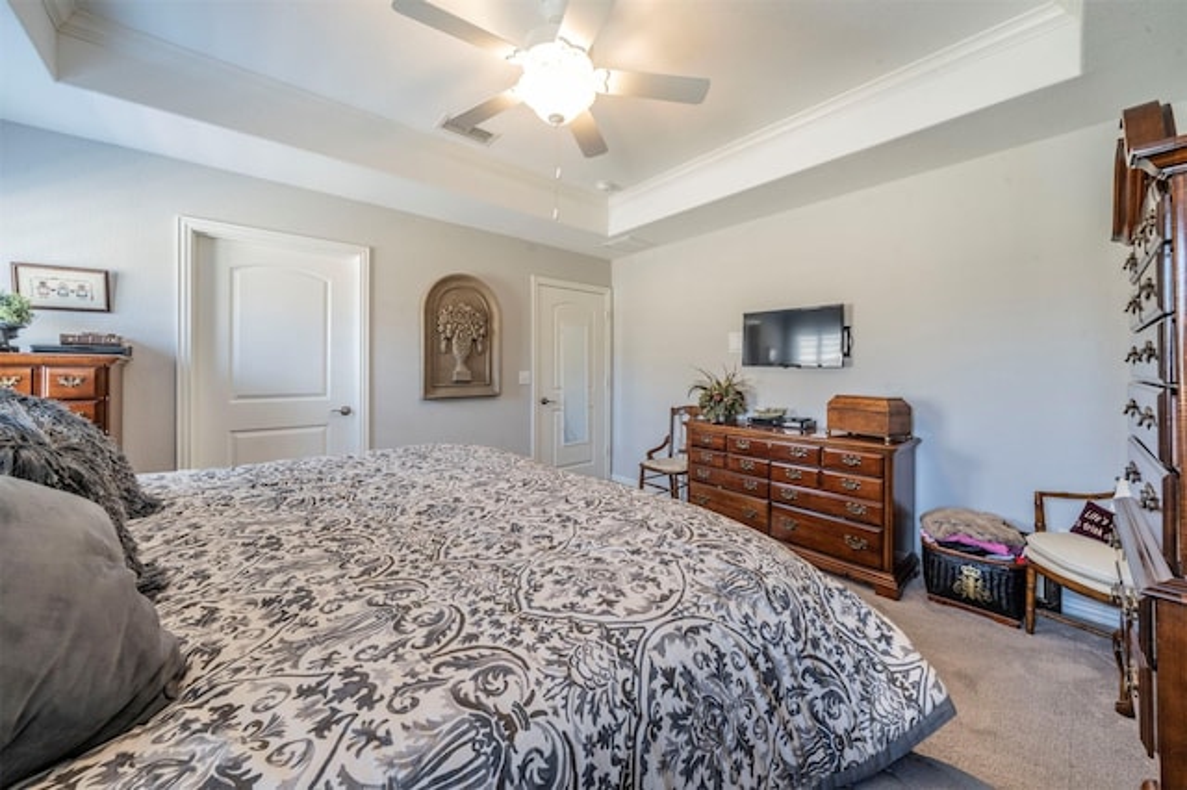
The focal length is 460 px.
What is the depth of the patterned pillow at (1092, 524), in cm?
216.4
